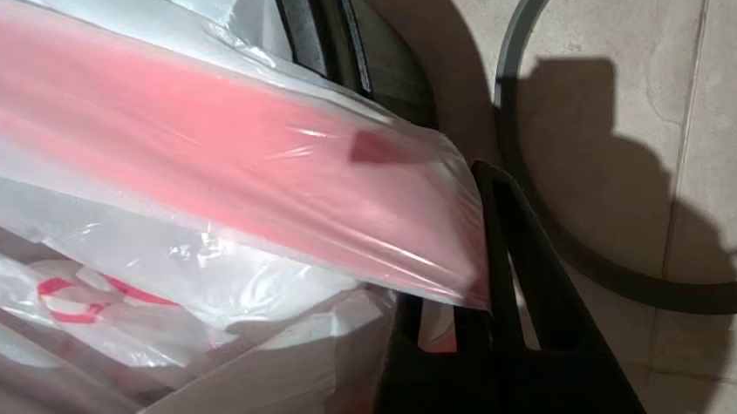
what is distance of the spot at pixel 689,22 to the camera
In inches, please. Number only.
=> 12.2
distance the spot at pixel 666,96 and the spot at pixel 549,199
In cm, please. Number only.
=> 9.4
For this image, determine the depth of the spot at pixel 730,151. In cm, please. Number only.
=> 31.5
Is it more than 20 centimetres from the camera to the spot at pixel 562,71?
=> Yes
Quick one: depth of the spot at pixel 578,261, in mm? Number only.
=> 354
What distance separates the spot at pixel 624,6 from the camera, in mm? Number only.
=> 319
